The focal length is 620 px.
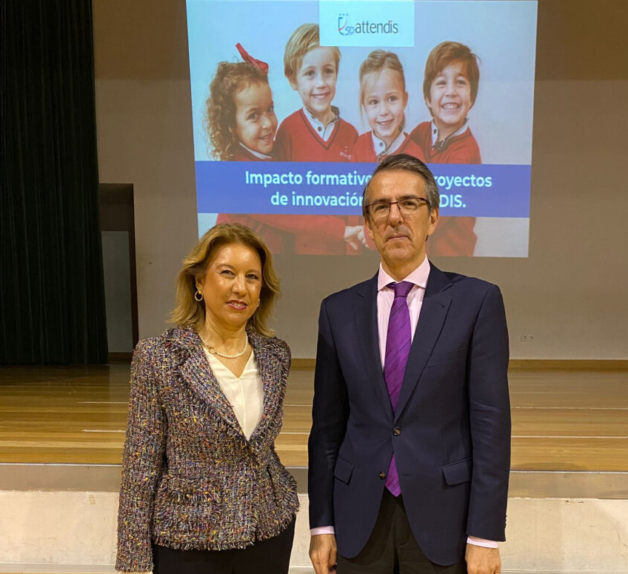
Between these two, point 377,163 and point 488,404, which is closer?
point 488,404

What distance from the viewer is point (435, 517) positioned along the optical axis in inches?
51.6

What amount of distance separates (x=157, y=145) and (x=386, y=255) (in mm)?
4445

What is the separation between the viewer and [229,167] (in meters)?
5.10

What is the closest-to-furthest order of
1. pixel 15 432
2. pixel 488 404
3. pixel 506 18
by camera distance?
pixel 488 404 → pixel 15 432 → pixel 506 18

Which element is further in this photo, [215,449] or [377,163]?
[377,163]

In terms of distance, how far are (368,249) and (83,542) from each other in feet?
11.5

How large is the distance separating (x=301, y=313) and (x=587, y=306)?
2.50 metres

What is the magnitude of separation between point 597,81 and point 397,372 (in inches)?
188

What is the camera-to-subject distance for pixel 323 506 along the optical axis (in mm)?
1418

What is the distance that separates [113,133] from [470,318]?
4.82 meters

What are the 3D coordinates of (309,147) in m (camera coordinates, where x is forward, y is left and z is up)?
(5.02, 0.03, 1.13)

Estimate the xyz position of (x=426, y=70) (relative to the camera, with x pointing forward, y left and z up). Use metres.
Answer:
(4.94, -0.90, 1.72)

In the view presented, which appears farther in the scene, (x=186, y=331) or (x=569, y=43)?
(x=569, y=43)

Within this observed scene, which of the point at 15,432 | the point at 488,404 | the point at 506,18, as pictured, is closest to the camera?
the point at 488,404

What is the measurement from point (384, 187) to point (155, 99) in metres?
4.50

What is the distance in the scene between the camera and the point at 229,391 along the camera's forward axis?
1377 millimetres

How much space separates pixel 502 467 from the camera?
129cm

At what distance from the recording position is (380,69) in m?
4.96

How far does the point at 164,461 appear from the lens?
1.37 meters

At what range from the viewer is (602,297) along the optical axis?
5.34 metres

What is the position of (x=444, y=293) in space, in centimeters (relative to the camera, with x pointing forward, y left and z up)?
(135, -29, -1)

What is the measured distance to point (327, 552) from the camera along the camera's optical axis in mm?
1408
